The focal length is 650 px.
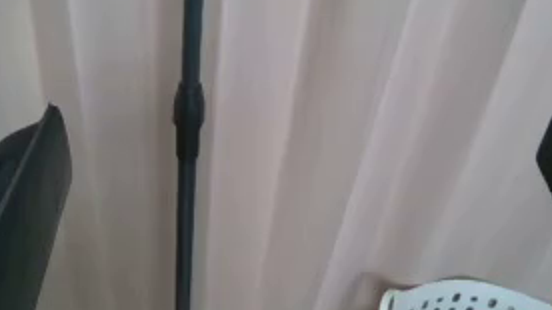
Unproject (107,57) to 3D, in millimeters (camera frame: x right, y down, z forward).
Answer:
(-238, -138, 918)

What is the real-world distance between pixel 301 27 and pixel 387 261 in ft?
1.687

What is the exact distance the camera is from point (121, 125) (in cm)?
101.0

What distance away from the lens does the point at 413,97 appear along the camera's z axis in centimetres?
95.5

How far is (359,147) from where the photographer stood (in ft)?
3.237

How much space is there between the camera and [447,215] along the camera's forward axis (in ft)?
3.580

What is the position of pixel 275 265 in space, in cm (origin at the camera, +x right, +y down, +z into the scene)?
(-0.3, 21.1, 125.2)

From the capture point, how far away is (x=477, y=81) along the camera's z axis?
92.3 cm

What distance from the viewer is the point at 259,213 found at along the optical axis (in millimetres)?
1153

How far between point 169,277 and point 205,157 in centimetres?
38.9

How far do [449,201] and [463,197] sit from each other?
0.023 metres

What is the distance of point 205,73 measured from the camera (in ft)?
3.005

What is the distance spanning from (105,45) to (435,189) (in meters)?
0.561

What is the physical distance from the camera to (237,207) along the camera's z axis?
1087mm

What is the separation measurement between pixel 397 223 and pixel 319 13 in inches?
17.10

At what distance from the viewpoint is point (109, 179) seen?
105.8 centimetres

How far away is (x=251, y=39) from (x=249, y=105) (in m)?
0.115

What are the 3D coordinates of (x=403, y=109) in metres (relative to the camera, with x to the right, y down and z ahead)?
(0.183, -0.066, 0.960)
